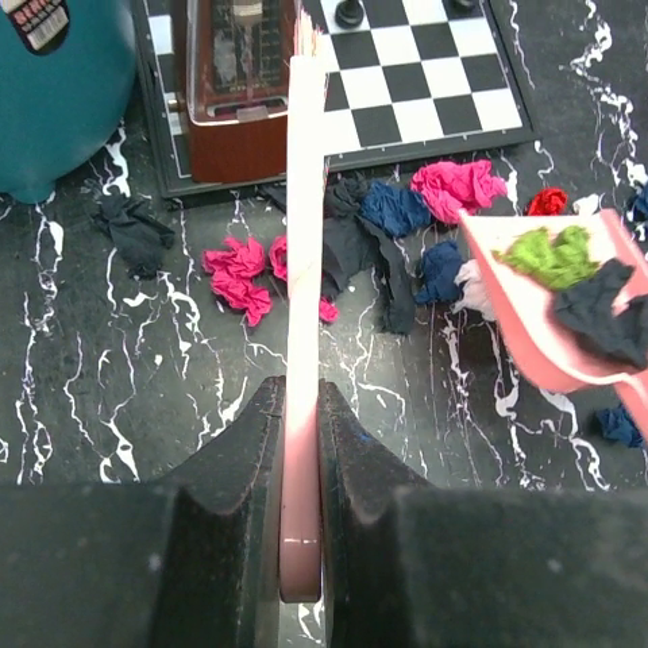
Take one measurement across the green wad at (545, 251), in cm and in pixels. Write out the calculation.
Real size ≈ 4.2 cm
Endpoints: (533, 229), (566, 289)
Size in the image = √((566 − 533)² + (289 − 229)²) = 68 px
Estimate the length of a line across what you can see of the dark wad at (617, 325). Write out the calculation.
Real size ≈ 6.1 cm
Endpoints: (585, 280), (646, 366)
Size in the image = √((646 − 585)² + (366 − 280)²) = 105 px
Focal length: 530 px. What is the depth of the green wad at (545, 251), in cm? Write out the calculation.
Distance = focal length × real size / size in the image = 530 × 4.2 / 68 = 32.7 cm
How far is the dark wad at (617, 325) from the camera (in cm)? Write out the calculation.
Distance = focal length × real size / size in the image = 530 × 6.1 / 105 = 30.8 cm
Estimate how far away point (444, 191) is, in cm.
41.9
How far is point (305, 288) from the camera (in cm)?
14.1
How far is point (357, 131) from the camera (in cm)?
42.0
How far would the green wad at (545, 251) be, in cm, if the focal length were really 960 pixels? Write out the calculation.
Distance = focal length × real size / size in the image = 960 × 4.2 / 68 = 59.3 cm
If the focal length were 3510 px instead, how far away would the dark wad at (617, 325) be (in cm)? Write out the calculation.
Distance = focal length × real size / size in the image = 3510 × 6.1 / 105 = 203.9 cm
